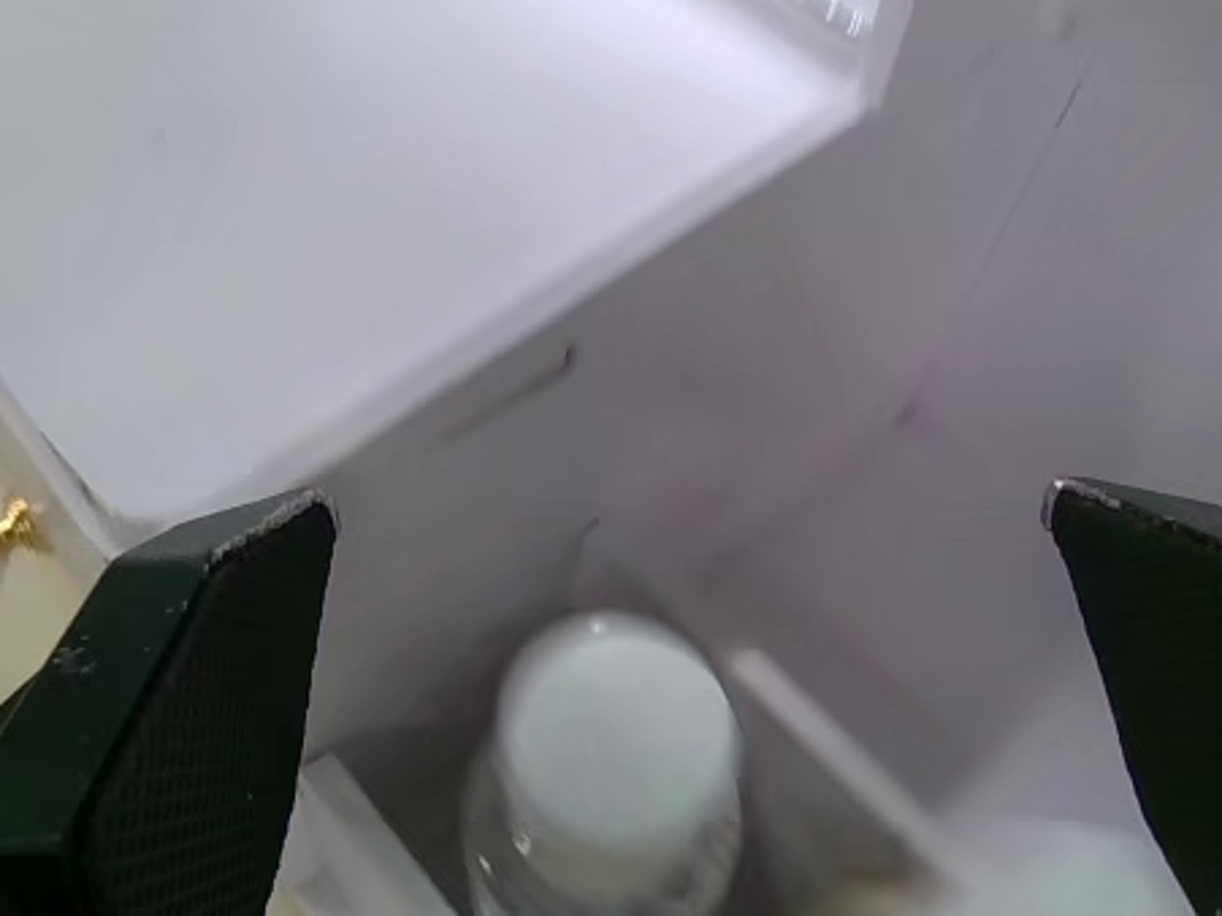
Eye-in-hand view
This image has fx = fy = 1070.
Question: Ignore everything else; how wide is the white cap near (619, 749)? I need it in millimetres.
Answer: It measures about 24 millimetres.

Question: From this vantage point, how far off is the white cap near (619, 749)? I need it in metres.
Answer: I'd estimate 0.10 metres.

